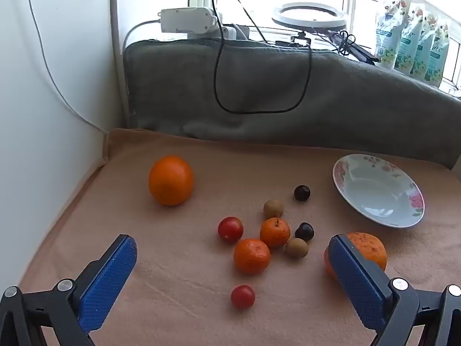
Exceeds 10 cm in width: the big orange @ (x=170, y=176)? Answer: nope
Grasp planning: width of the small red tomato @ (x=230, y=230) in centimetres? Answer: 3.1 cm
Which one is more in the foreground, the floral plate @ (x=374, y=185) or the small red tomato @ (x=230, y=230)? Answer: the small red tomato
